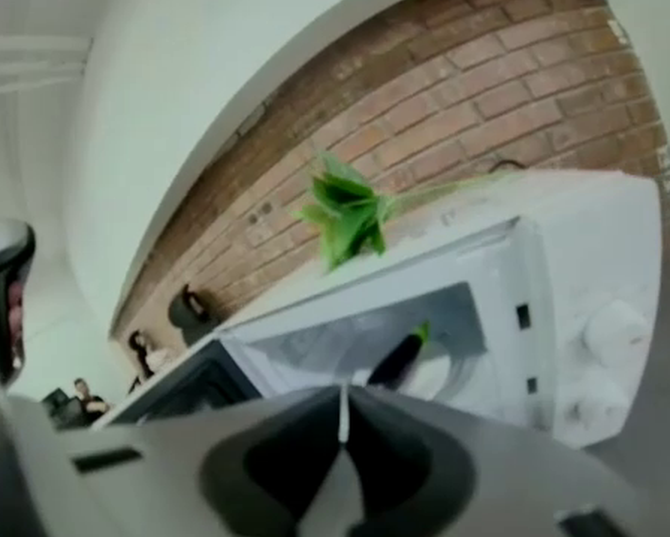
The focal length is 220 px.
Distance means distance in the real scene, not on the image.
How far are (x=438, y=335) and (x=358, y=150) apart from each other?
17.04 inches

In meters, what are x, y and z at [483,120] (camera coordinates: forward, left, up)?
(0.359, -0.299, 0.306)

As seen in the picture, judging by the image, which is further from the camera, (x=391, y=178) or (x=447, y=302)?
(x=391, y=178)

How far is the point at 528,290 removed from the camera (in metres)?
0.118

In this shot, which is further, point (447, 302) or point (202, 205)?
point (202, 205)

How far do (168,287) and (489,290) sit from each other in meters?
1.453

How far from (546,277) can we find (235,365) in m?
0.333

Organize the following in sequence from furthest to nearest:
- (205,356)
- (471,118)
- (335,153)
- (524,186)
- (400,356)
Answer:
(335,153)
(471,118)
(400,356)
(205,356)
(524,186)

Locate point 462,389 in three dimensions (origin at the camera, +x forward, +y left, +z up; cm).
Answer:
(23.1, -15.7, -14.9)

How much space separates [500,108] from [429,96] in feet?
0.484

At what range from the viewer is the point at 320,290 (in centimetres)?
19.0

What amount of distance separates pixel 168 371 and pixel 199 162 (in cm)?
61.1

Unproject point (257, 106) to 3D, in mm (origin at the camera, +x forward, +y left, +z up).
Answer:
(535, 216, 449)

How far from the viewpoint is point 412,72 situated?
377 mm

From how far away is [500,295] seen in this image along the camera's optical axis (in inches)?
5.14

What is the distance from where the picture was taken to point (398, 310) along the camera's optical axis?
1.512ft

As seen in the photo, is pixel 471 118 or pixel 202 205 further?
pixel 202 205

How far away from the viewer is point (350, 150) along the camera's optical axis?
494 mm

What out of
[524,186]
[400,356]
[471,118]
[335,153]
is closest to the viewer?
[524,186]

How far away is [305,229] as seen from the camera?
0.620m

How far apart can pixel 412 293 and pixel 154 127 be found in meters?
0.886

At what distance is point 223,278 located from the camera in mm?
857

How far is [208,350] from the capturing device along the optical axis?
25.4 centimetres
